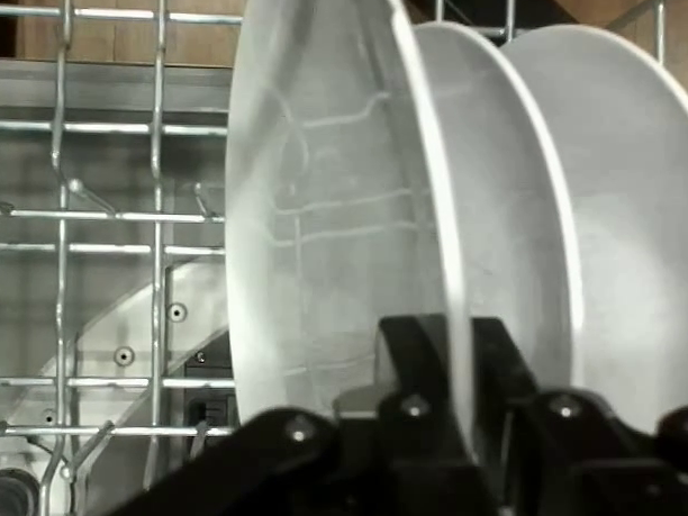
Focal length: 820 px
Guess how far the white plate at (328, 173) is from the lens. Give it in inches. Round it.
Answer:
Maybe 9 in.
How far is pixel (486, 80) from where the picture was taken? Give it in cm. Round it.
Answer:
Looks like 22 cm.
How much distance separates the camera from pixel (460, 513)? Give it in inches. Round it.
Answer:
Maybe 4 in.
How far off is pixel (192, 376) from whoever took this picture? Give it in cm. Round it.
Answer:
38 cm from the camera.
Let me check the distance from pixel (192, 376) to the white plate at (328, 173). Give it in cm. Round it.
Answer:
It comes to 18 cm.
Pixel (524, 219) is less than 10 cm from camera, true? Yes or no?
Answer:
No.
